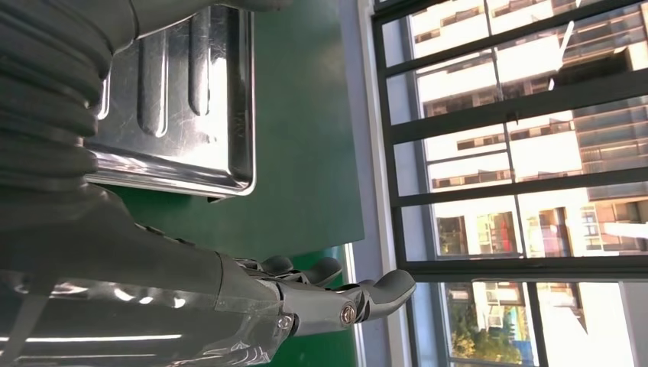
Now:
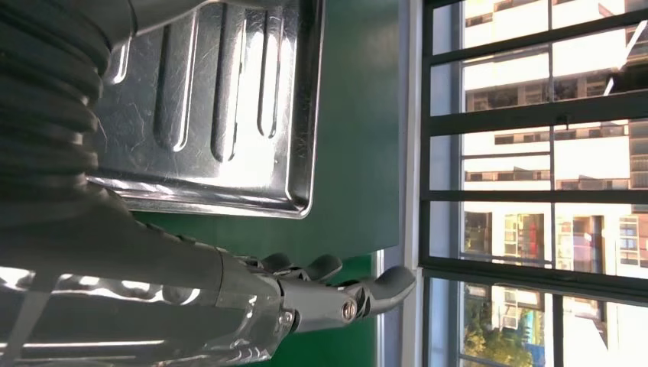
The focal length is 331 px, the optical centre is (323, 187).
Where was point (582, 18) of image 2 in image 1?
[517, 24]
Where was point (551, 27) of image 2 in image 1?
[491, 34]
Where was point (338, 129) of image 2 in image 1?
[289, 125]
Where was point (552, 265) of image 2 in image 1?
[523, 256]
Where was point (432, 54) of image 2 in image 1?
[386, 67]
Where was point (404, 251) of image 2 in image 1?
[381, 259]
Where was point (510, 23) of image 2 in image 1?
[454, 34]
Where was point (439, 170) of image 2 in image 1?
[406, 177]
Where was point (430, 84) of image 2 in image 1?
[387, 95]
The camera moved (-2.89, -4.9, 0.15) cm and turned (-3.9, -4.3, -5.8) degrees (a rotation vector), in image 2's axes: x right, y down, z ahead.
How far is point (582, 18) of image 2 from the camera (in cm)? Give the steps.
Same point in image 1: (517, 24)
Lens distortion: small
Corrected for the turn = (517, 24) rotated by (3.9, 4.3, 5.8) degrees = (578, 9)
Parallax in y = 9 - 18 = -9 px, too small to triangulate
Depth by eye ≈ 257.2 cm
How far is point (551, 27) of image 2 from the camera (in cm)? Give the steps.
Same point in image 1: (491, 34)
Lens distortion: small
Corrected for the turn = (491, 34) rotated by (3.9, 4.3, 5.8) degrees = (547, 19)
Parallax in y = 19 - 27 = -8 px, too small to triangulate
Depth by eye ≈ 268.0 cm
